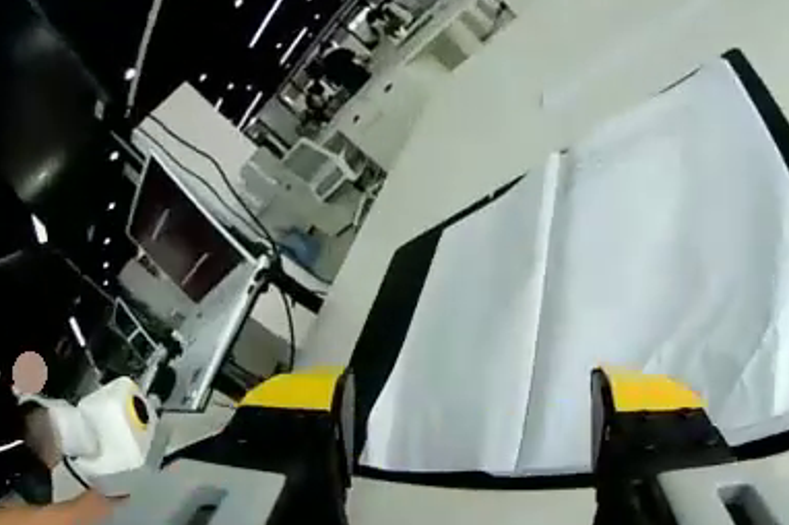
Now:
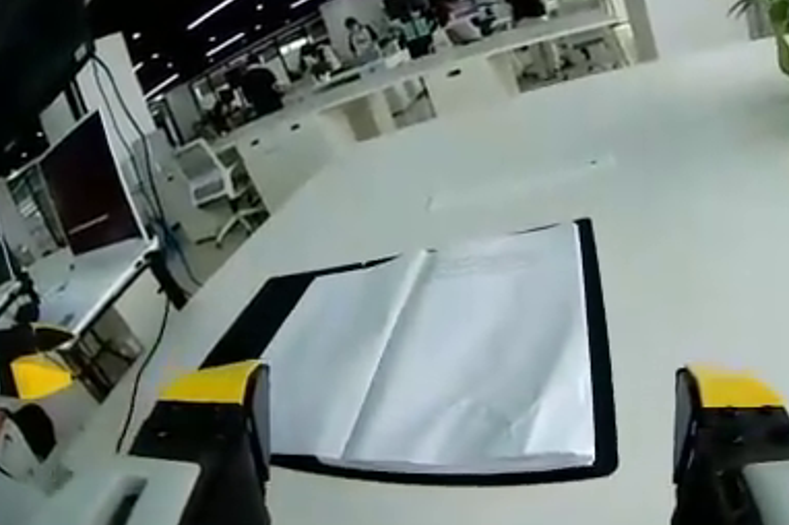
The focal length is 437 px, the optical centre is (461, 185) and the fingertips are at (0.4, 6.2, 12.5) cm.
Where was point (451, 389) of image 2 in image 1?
[642, 332]
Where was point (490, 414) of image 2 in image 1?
[708, 360]
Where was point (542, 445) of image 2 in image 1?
out of view
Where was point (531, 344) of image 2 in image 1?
[733, 232]
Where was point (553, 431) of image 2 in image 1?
out of view
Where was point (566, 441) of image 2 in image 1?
out of view
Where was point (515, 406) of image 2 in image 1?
[742, 339]
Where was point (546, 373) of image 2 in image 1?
[770, 274]
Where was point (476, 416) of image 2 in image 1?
[688, 368]
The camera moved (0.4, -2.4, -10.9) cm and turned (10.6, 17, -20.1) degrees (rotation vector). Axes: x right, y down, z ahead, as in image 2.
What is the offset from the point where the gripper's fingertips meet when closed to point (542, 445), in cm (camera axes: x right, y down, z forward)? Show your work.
In image 1: out of view, so can't triangulate
Estimated depth ≈ 23.6 cm
Right of the camera ≈ 5.0 cm
Down from the camera ≈ 16.3 cm
From the fingertips = (right, down, depth) − fingertips = (5.0, 16.3, 23.6) − (0.4, 6.2, 12.5) = (4.6, 10.1, 11.1) cm
Between the fingers? no
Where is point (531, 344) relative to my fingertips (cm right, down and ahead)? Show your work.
In image 1: (733, 232)
Lens distortion: too large to triangulate
Estimated depth ≈ 33.5 cm
Right of the camera ≈ 5.7 cm
Down from the camera ≈ 12.9 cm
From the fingertips = (right, down, depth) − fingertips = (5.7, 12.9, 33.5) − (0.4, 6.2, 12.5) = (5.3, 6.7, 21.0) cm
Between the fingers? no
